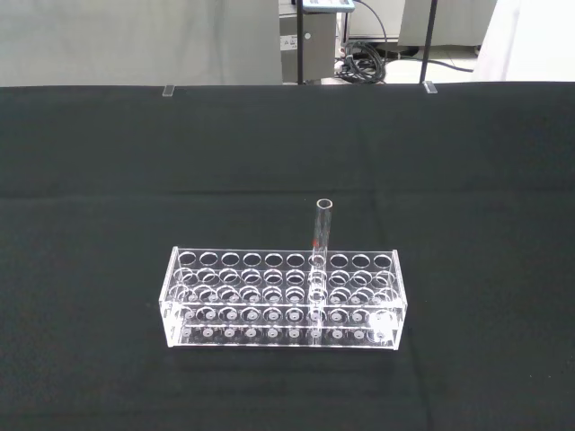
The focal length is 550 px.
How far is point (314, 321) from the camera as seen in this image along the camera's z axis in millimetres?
582

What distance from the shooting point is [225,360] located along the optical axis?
58.3 centimetres

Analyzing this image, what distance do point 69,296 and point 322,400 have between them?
32.1 cm

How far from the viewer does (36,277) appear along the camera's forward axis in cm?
67.2

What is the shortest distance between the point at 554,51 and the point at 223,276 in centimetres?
148.7

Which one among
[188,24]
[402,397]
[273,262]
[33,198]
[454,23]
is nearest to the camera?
[402,397]

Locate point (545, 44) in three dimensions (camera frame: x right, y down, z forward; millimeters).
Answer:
(777, -524, 1684)

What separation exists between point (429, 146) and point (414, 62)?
208.1 centimetres

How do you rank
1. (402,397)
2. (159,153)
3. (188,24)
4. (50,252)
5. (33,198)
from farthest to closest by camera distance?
(188,24) → (159,153) → (33,198) → (50,252) → (402,397)

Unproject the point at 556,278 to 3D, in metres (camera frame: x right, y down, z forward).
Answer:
(0.326, 0.077, 0.678)

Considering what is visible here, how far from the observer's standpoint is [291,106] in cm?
99.7

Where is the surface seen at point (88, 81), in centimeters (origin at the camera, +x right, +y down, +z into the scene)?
(-59.7, -40.2, 164.0)

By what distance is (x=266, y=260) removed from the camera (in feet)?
2.04

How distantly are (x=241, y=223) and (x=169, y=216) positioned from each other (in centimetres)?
10.1

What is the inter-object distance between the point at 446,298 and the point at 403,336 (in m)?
0.08

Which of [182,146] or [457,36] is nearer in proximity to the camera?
[182,146]

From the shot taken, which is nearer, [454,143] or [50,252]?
[50,252]

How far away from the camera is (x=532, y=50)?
1724 millimetres

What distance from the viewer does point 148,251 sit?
0.71 meters

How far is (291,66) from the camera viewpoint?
2229 millimetres

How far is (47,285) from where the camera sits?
0.66 metres

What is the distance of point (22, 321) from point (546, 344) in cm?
58.0

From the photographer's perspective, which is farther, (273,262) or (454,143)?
(454,143)
